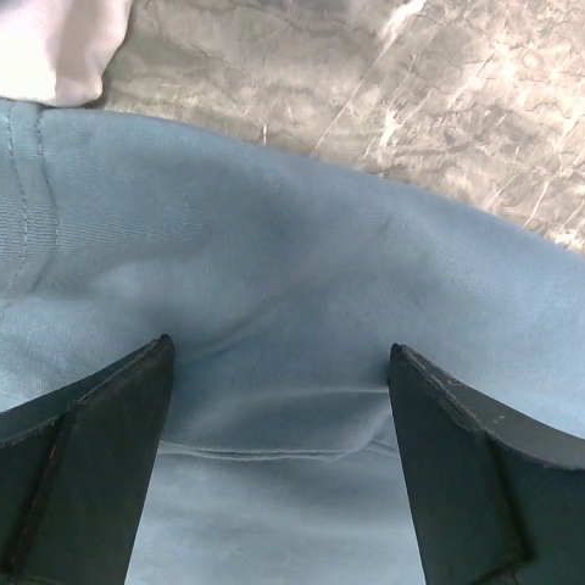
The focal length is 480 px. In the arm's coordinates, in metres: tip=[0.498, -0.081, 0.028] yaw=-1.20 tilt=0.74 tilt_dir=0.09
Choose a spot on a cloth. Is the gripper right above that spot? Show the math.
Cloth: pixel (93, 232)
Where the gripper would land: (276, 348)
Error right in the image ≈ -0.053 m
Error up in the image ≈ 0.037 m
Image right, in the arm's axes = (cos(yaw), sin(yaw)) = (cos(-1.20), sin(-1.20)) = (0.362, -0.932)
Image up, in the arm's axes = (-sin(yaw), cos(yaw)) = (0.932, 0.362)
Move = error right · image right + error up · image up = -0.053 · (0.362, -0.932) + 0.037 · (0.932, 0.362) = (0.015, 0.063) m
Target = tip + move = (0.498, -0.081) + (0.015, 0.063) = (0.513, -0.018) m
Distance to move = √(0.015² + 0.063²) = 0.065 m
Lined up (within 0.02 m)? 0.065 ≥ 0.02, so no
